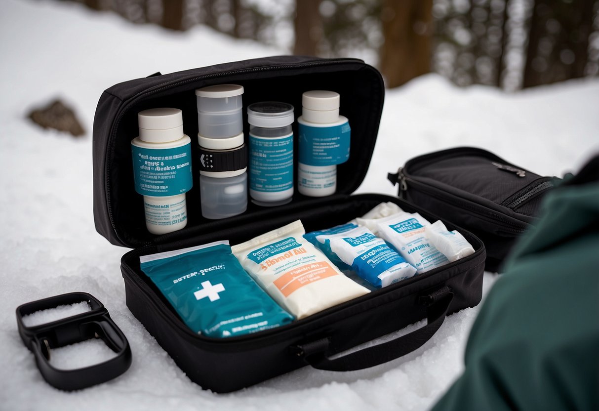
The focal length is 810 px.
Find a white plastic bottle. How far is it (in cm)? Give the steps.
Location: (162, 168)
Edges: (159, 108), (166, 231)
Span in the image = √((166 - 159)² + (231 - 108)²) = 123 px
Physical span ≈ 11.2 cm
Depth = focal length × physical span / span in the image = 810 × 11.2 / 123 = 73.8 cm
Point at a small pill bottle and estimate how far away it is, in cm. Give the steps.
Location: (221, 151)
Edges: (219, 85), (224, 217)
Span in the image = √((224 - 219)² + (217 - 85)²) = 132 px
Physical span ≈ 12.5 cm
Depth = focal length × physical span / span in the image = 810 × 12.5 / 132 = 76.7 cm
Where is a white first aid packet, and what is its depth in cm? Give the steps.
Location: (296, 271)
Edges: (243, 242), (347, 300)
Span in the image = √((347 - 243)² + (300 - 242)²) = 119 px
Physical span ≈ 10.5 cm
Depth = focal length × physical span / span in the image = 810 × 10.5 / 119 = 71.5 cm
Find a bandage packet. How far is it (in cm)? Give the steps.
Location: (213, 291)
Edges: (140, 256), (282, 324)
Span in the image = √((282 - 140)² + (324 - 256)²) = 157 px
Physical span ≈ 13.3 cm
Depth = focal length × physical span / span in the image = 810 × 13.3 / 157 = 68.6 cm
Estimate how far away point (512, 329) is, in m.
0.489
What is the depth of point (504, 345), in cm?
49.0
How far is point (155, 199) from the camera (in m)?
0.749
